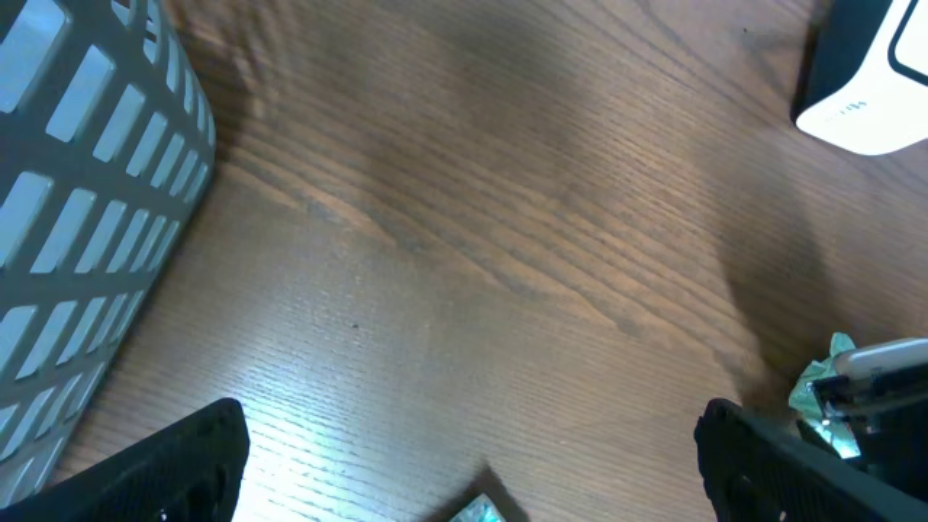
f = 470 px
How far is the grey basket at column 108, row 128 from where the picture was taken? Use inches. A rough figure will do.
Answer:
5 inches.
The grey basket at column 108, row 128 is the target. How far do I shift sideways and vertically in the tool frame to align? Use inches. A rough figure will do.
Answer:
Left 4 inches; up 2 inches.
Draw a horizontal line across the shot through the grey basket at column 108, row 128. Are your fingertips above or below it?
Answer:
Below.
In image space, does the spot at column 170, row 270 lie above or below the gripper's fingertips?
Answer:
Above.
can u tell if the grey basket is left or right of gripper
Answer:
Left.
